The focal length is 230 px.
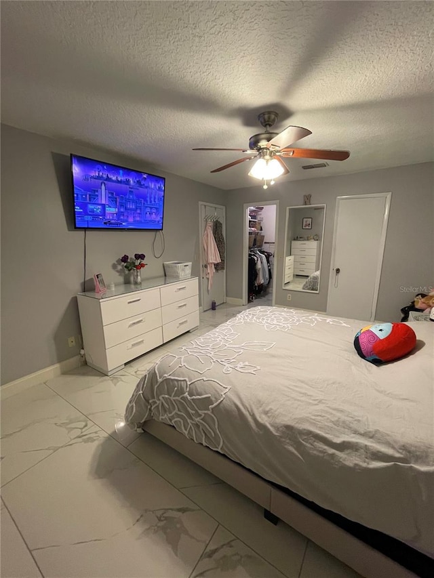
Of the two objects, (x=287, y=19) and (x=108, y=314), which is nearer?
(x=287, y=19)

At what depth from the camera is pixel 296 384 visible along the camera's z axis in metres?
1.26

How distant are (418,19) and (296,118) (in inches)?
36.5

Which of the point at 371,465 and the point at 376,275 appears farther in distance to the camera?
the point at 376,275

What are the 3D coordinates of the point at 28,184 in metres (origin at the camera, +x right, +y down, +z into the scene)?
(-1.71, -0.95, 2.14)

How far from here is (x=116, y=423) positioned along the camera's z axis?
187cm

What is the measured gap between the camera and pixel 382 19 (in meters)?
1.06

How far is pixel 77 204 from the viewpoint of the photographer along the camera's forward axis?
7.71 feet

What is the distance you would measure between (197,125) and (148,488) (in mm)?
2660

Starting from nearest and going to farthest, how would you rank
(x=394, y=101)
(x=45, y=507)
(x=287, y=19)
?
(x=287, y=19)
(x=45, y=507)
(x=394, y=101)

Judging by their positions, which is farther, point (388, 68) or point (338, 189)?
point (338, 189)

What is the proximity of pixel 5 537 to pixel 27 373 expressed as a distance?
1431 mm

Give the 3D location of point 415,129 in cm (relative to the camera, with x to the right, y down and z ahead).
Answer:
(178, -144, 211)

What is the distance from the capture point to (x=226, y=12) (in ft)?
3.37

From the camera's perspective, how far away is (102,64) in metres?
1.32

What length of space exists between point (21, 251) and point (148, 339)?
1.54 meters

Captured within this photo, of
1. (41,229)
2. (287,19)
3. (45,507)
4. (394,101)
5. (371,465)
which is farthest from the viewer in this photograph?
(41,229)

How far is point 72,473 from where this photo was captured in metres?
1.49

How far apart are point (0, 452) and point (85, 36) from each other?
256cm

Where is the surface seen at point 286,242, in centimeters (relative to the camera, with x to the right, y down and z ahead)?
(127, -84, 429)

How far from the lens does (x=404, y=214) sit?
10.8 feet

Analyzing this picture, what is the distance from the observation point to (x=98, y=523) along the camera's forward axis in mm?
1227

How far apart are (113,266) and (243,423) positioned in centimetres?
245
